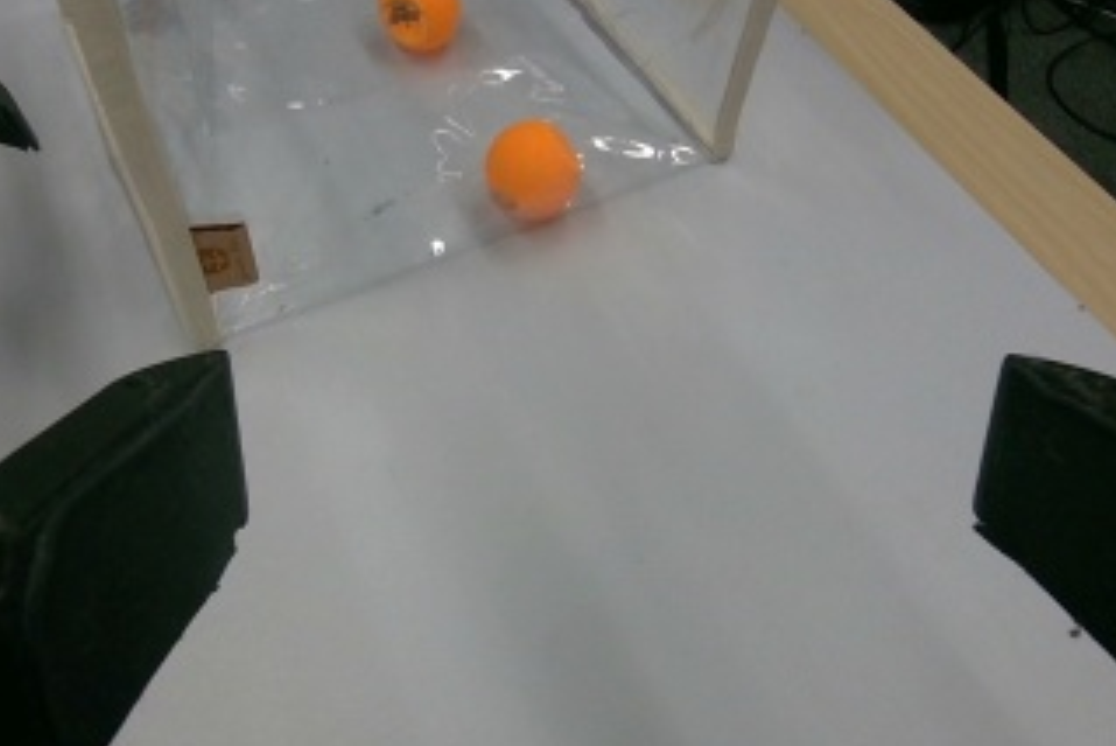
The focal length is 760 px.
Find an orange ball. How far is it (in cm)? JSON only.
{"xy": [418, 5], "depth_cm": 35.7}
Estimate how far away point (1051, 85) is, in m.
1.41
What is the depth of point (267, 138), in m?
0.34
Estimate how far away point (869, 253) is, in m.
0.34
